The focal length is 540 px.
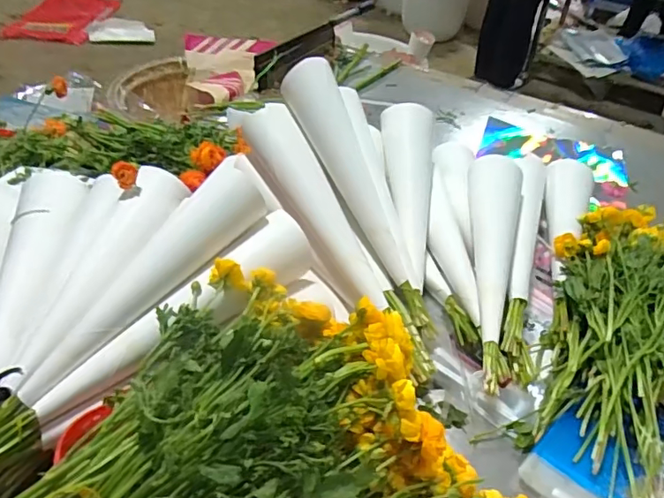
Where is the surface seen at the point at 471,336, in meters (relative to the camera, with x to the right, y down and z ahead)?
(0.226, 0.142, 0.855)

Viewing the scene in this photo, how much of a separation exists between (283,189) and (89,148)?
1.746 ft

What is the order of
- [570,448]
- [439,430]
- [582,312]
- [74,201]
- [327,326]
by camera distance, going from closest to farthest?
1. [439,430]
2. [327,326]
3. [570,448]
4. [582,312]
5. [74,201]

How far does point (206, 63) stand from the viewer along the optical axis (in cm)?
224.6

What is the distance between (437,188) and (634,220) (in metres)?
0.389

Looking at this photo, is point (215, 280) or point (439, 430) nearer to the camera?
point (439, 430)

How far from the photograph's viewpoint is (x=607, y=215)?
991 millimetres

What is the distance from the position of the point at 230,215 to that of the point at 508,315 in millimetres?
471

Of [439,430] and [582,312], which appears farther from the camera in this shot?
[582,312]

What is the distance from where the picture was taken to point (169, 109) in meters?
2.174

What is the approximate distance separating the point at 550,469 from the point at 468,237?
0.410 meters

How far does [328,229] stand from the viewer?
2.909ft

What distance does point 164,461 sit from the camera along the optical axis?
548 millimetres

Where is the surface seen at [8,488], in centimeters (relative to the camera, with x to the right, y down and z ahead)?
(-38.8, 28.8, 66.1)

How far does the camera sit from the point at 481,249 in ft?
2.990

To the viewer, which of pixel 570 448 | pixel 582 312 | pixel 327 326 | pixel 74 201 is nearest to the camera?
pixel 327 326

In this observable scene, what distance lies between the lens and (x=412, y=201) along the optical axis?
98.7cm

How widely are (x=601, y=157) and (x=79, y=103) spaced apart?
5.335ft

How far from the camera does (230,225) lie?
2.597 ft

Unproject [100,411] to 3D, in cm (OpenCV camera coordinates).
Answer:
(-28.2, 19.8, 66.6)

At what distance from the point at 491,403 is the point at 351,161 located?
44.0 centimetres

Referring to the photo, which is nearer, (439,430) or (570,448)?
(439,430)

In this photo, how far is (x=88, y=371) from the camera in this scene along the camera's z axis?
68.2cm
